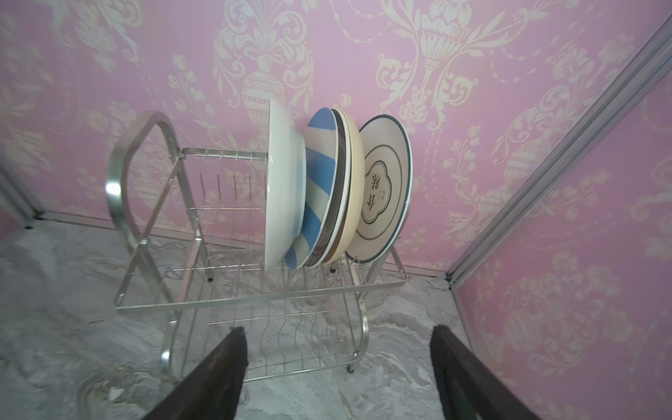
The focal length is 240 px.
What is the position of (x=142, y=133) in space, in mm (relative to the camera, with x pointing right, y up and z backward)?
(-218, 74, -263)

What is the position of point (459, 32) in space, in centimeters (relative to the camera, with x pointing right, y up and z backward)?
(19.1, 25.4, -37.0)

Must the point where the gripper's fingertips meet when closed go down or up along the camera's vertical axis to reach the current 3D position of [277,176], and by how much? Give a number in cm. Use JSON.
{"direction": "up", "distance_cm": 7.5}

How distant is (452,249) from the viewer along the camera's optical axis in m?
0.698

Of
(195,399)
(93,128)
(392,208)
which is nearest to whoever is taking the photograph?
(195,399)

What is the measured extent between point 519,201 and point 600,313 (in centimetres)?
23.8

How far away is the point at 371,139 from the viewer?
0.364 meters

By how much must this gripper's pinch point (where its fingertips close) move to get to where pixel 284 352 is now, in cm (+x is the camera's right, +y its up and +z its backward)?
(-11.2, -24.3, -40.8)

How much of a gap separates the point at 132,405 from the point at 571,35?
2.984 feet

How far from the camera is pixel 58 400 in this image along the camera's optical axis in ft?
1.270

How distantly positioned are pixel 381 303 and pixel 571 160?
505 millimetres

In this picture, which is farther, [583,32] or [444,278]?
[444,278]

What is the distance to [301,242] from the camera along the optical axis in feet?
0.895

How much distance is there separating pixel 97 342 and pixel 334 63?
2.150 ft

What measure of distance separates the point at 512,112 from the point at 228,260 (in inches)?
27.98

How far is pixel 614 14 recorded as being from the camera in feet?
1.141

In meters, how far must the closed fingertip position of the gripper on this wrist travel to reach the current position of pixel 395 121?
0.259

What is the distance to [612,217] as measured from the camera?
40.4 centimetres

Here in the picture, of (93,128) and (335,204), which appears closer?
(335,204)

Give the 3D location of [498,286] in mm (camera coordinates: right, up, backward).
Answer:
(415, -198, -609)

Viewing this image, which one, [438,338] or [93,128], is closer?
[438,338]

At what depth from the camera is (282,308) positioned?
22.29 inches

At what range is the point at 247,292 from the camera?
0.576 meters

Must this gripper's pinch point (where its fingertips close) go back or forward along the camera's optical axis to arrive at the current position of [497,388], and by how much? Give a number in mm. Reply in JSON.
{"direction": "back", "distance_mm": 31}

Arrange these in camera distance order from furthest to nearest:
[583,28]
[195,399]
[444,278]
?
[444,278]
[583,28]
[195,399]

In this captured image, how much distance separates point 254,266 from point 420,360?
0.459m

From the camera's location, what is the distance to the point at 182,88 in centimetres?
43.6
